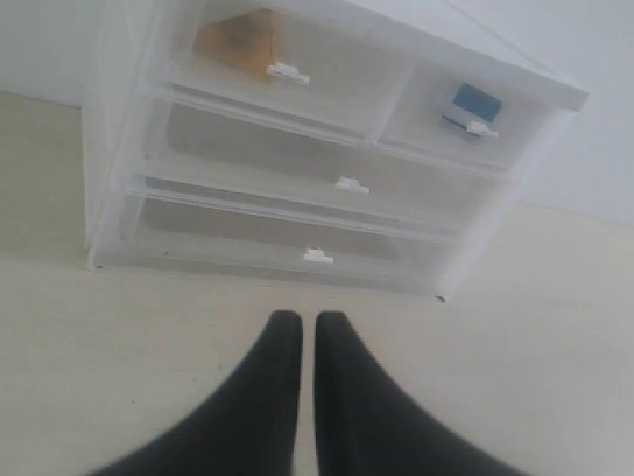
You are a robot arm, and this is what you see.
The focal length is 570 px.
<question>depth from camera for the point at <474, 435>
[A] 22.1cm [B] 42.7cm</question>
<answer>B</answer>
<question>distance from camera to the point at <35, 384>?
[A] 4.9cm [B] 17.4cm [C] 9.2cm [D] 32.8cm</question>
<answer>D</answer>
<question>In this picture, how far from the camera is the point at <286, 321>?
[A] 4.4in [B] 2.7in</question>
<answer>A</answer>
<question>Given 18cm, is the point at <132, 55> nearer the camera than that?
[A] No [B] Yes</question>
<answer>A</answer>
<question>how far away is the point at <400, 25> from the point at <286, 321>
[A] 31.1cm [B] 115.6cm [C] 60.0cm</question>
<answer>A</answer>
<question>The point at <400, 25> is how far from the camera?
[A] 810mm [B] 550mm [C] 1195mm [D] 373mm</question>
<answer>D</answer>
